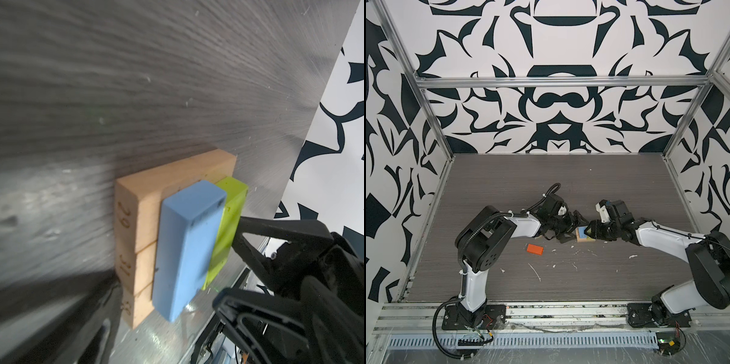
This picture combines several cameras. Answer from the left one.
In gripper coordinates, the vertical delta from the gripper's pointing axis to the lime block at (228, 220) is 1.4 cm up.
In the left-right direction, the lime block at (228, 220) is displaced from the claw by 1.2 cm right.
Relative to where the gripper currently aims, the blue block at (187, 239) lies 0.8 cm left and 3.0 cm up.
